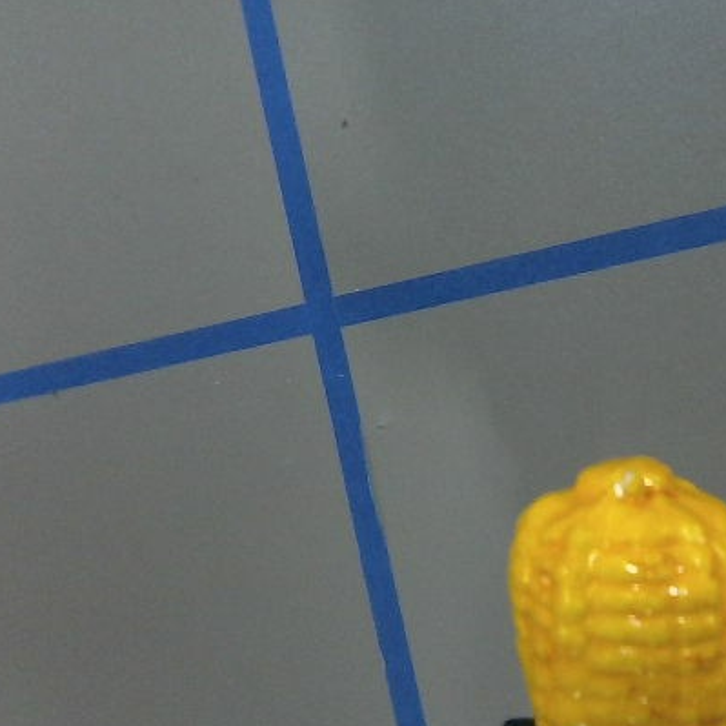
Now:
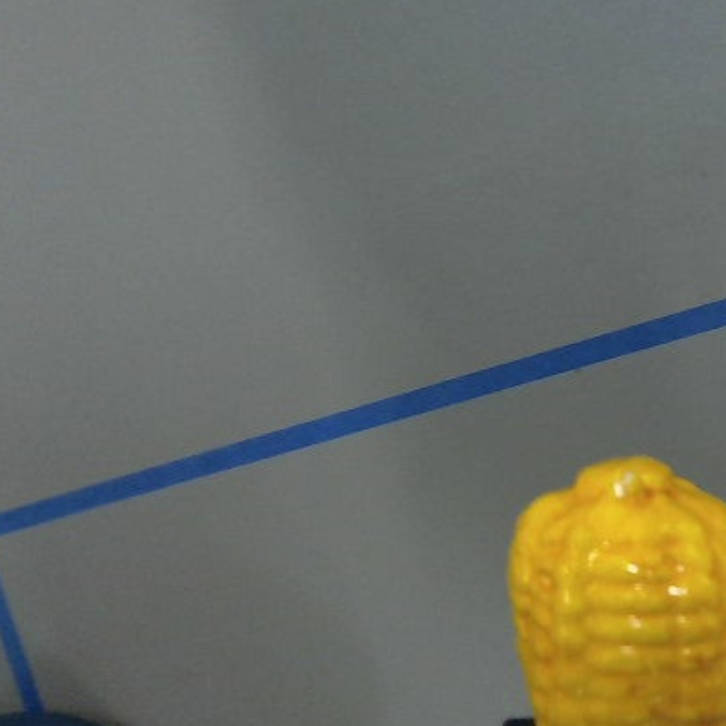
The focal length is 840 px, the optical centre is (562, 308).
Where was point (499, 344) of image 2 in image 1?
out of view
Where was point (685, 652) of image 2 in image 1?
moved
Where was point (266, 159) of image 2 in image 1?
out of view
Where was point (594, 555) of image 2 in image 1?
moved
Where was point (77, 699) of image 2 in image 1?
out of view
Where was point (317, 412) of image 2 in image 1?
out of view
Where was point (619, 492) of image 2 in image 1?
moved
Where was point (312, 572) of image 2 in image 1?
out of view
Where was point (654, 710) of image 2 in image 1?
moved
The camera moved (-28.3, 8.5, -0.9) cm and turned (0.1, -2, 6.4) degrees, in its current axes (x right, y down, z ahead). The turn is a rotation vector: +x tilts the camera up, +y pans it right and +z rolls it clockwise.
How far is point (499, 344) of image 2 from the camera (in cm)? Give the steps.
Same point in image 1: out of view, so can't triangulate
Depth ≈ 33.4 cm
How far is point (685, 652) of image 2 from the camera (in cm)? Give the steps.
Same point in image 1: it moved, so can't triangulate
Depth ≈ 12.8 cm
